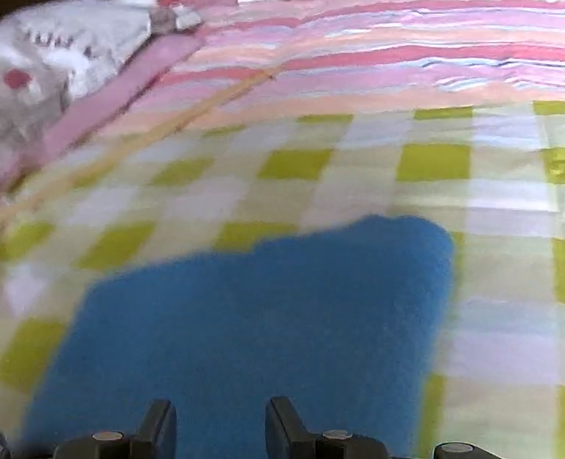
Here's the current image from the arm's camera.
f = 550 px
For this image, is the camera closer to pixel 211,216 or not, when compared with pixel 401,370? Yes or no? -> No.
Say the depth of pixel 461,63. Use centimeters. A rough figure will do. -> Maybe 57 cm.
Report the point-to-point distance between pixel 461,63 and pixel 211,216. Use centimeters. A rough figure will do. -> The distance is about 35 cm.
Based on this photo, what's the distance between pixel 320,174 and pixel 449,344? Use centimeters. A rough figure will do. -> I'd say 19 cm.
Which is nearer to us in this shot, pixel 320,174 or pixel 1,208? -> The nearer one is pixel 320,174.
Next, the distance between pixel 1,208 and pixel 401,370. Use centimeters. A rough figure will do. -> I'd say 44 cm.
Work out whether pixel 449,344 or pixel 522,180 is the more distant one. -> That would be pixel 522,180.
